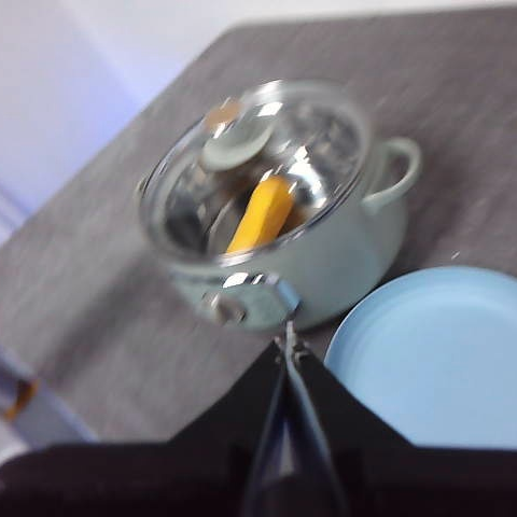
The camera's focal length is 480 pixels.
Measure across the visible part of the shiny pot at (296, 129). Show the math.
Actual size ≈ 22.8 cm
Opposite edges: (192, 305), (365, 116)
Size in the image = √((365 − 192)² + (305 − 116)²) = 256 px
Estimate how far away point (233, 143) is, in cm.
41.8
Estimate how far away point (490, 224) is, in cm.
47.9
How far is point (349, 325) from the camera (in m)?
0.441
